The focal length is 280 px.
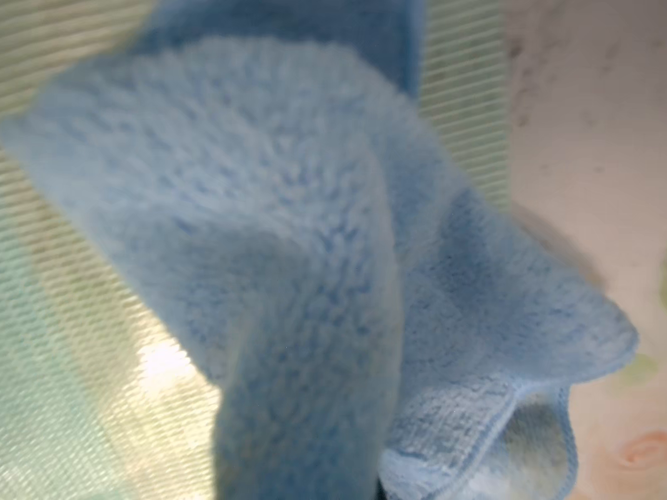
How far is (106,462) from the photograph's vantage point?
4.41 inches

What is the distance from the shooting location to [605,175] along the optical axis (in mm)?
99

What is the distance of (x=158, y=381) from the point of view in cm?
10.4

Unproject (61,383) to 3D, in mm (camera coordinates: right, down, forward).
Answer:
(-102, 47, 101)

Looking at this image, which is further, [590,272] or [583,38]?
[590,272]

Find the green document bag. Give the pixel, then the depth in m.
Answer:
(11, 281), 0.089 m

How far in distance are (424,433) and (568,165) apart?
0.321 ft

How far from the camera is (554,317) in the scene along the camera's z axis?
98mm

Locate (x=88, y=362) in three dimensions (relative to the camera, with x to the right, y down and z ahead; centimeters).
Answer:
(-9.0, 3.8, 9.9)

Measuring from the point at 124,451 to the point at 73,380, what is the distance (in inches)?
1.40

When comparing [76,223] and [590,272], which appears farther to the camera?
[590,272]

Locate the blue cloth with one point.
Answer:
(249, 216)

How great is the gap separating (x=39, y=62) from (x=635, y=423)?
0.259 metres

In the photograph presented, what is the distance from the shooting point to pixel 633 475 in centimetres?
14.2

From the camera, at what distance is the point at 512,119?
9.1 cm

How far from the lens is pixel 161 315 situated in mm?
89

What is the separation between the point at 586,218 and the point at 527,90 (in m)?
0.049

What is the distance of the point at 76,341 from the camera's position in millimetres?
97
